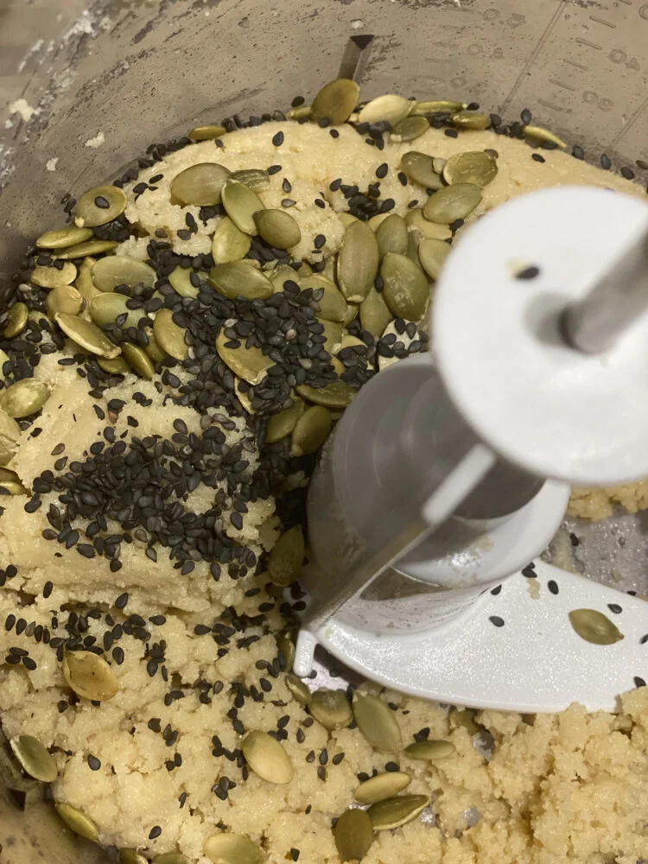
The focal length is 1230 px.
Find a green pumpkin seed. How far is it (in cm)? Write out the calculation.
Position in the image: (358, 262)
Edges: (353, 302), (361, 222)
Apparent span = √((361 - 353)² + (302 - 222)²) = 80 px
True span ≈ 1.4 cm
Distance from the camera = focal length · true span / apparent span = 1230 · 1.4 / 80 = 21.5 cm
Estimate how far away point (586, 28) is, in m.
0.217
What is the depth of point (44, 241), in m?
0.207
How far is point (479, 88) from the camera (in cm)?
22.8
